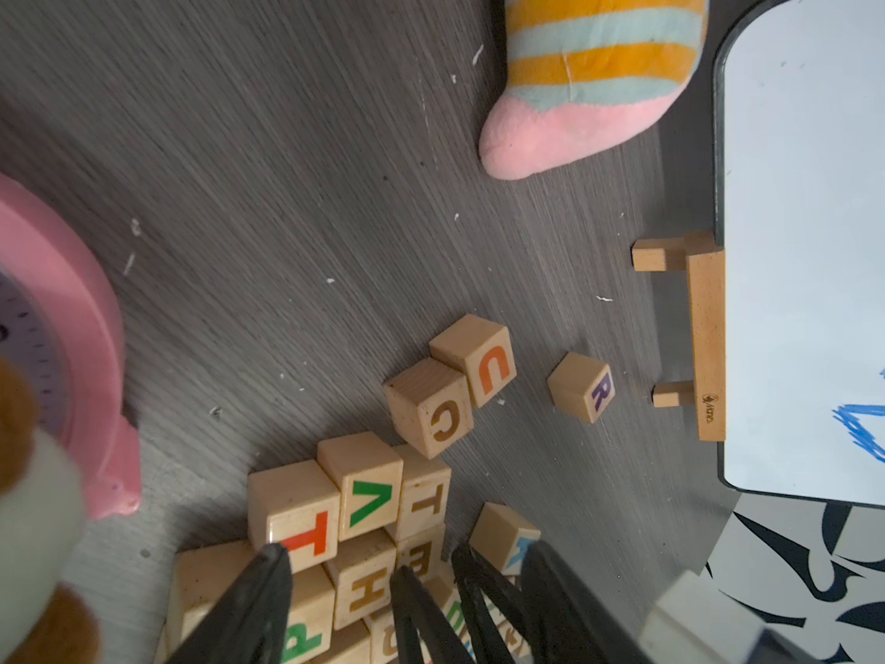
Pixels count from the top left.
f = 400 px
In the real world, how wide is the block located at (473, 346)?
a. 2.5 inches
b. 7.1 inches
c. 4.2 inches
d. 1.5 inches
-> d
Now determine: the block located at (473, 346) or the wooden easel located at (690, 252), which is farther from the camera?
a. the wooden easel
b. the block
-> a
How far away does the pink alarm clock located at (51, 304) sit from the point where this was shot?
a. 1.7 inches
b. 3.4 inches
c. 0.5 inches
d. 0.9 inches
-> b
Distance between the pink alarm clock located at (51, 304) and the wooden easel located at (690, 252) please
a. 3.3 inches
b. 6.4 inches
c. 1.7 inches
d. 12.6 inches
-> d
